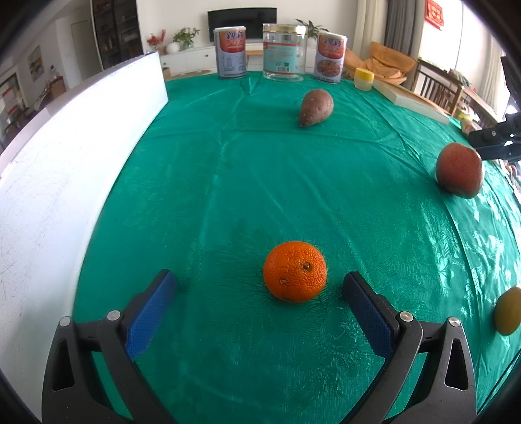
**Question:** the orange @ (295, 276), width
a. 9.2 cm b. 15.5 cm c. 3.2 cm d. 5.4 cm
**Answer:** c

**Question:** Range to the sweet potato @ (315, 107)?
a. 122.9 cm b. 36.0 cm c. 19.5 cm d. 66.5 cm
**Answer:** c

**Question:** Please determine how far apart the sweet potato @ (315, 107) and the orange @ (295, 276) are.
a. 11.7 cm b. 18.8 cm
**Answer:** b

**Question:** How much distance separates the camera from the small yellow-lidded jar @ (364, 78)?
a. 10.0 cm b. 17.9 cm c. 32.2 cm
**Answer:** c

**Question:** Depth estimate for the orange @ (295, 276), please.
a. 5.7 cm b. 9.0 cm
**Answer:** b

